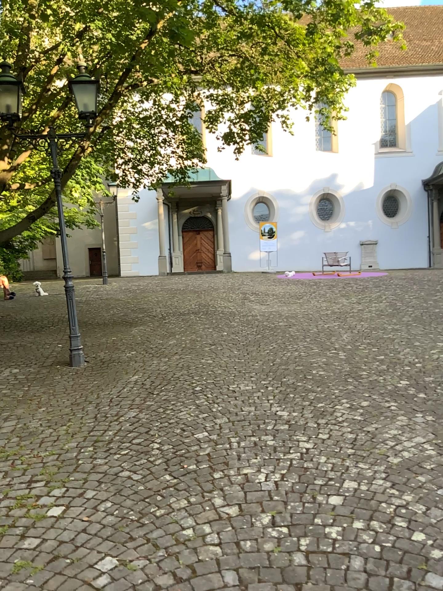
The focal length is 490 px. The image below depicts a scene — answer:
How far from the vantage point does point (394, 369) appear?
4641mm

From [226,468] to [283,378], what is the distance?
1.91 m

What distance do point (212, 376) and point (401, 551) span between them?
3.00 meters

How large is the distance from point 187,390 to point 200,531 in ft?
7.39

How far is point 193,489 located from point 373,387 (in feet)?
6.93

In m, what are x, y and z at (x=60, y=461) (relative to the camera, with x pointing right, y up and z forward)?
(-1.03, -1.11, 3.16)

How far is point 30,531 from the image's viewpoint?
235 centimetres

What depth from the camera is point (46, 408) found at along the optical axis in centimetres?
434

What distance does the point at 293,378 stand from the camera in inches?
182

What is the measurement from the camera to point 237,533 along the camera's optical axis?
2207 millimetres

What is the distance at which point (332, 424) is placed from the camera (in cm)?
340

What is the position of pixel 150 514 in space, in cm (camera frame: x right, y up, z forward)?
(-35, -111, 242)

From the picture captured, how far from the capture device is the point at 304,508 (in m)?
2.37

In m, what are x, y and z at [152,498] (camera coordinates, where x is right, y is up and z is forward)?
(-0.36, -1.10, 2.57)

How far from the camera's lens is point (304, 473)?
272 cm

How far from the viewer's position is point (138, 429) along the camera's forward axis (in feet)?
11.8
